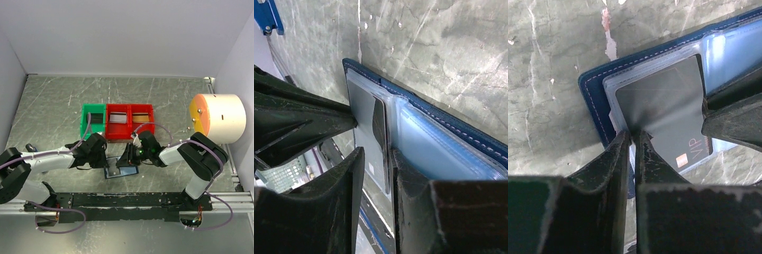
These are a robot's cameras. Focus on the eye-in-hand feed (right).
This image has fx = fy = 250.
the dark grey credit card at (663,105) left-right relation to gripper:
right
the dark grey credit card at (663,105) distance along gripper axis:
1.4 cm
